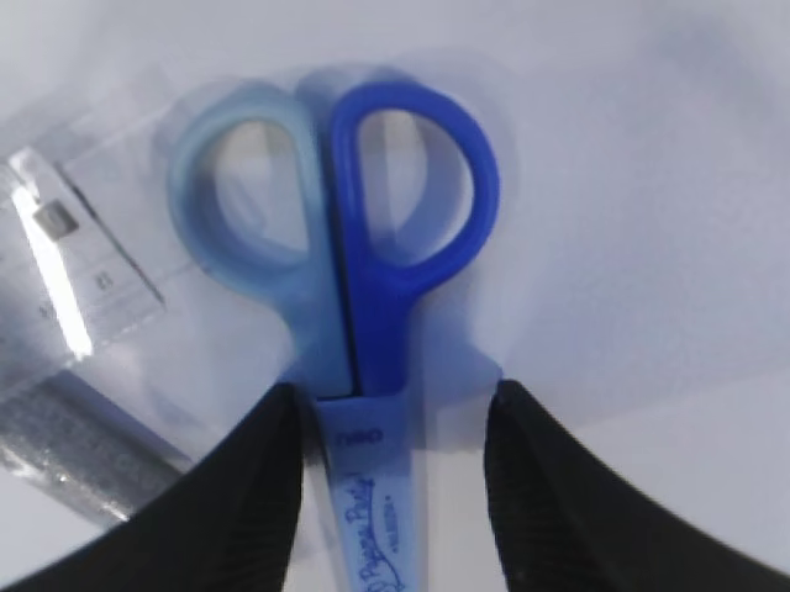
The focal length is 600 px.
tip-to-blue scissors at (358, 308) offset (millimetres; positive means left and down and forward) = (6, -24, -7)
